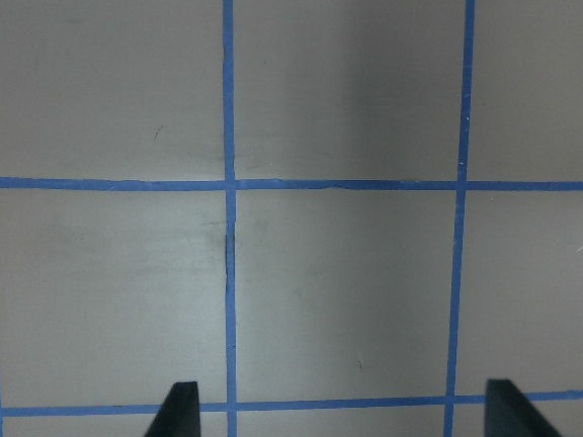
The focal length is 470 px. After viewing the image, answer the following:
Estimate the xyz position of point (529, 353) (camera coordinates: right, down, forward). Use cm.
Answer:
(26.7, 15.1, 51.6)

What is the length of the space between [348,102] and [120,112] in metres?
0.225

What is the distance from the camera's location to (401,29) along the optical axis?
46.7cm

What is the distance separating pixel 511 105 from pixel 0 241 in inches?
21.09

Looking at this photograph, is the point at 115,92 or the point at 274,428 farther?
the point at 274,428

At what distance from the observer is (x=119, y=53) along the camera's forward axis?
455 mm

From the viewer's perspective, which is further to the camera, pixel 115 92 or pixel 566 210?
pixel 566 210

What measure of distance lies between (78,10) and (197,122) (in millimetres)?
151

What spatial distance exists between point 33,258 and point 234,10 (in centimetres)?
31.5

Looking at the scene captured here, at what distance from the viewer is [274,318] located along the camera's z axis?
0.494 metres

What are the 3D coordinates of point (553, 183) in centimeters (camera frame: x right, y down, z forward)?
(28.0, -3.7, 49.4)

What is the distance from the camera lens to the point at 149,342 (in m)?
0.490

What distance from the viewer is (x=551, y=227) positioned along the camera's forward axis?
19.68 inches

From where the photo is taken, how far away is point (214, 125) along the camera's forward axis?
1.534ft

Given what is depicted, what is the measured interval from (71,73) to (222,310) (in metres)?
0.275

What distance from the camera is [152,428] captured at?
0.118 meters

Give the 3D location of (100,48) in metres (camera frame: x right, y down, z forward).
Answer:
(-0.182, -0.163, 0.453)

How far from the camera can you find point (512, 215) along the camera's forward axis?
1.627 feet

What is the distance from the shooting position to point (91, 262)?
477mm

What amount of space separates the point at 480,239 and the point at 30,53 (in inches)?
19.15

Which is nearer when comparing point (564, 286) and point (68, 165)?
point (68, 165)
